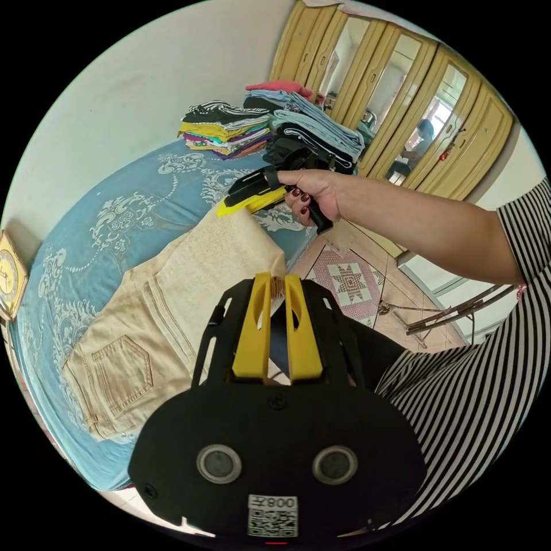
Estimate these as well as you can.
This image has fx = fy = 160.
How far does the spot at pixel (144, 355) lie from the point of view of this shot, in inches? roughly 15.9 inches
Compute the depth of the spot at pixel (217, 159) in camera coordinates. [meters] roughly 1.042 meters
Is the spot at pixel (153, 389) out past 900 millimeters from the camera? nope
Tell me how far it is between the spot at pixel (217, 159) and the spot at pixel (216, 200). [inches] roughly 22.9 inches
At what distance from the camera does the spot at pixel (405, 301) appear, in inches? roughly 85.3 inches
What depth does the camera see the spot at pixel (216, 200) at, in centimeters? roughly 82.5 centimeters
